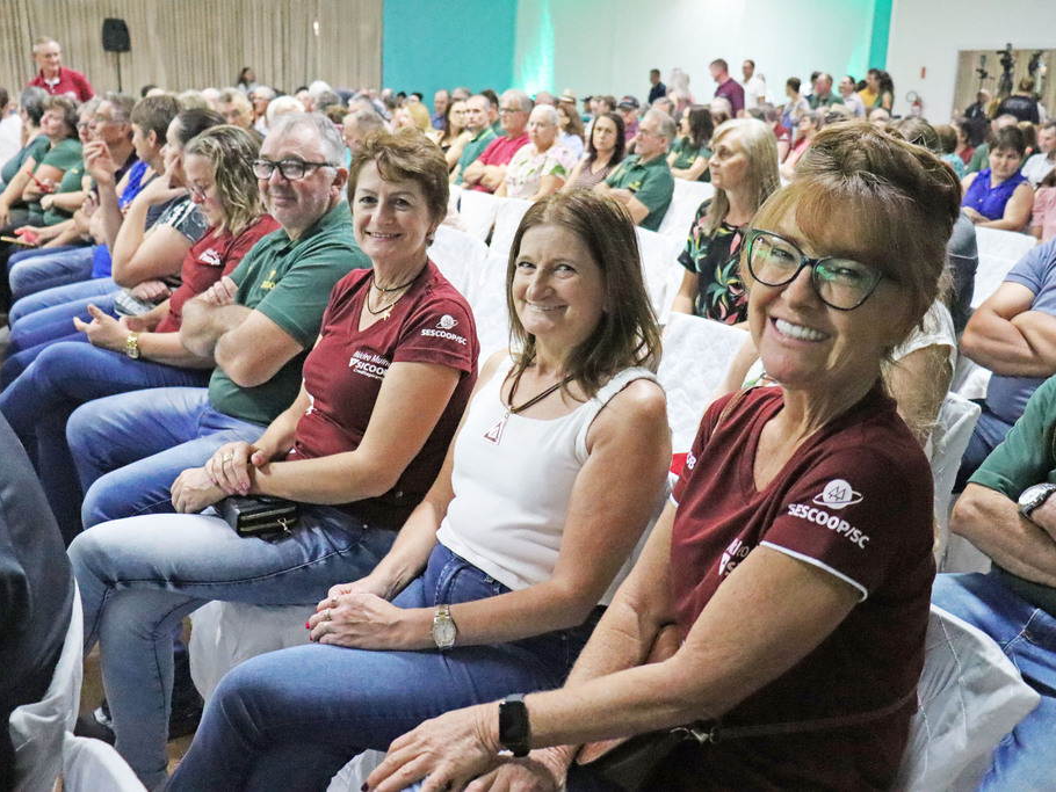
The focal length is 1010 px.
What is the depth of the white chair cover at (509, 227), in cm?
446.5
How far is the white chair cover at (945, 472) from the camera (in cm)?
202.1
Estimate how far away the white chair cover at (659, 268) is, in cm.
360.2
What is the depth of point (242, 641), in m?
2.049
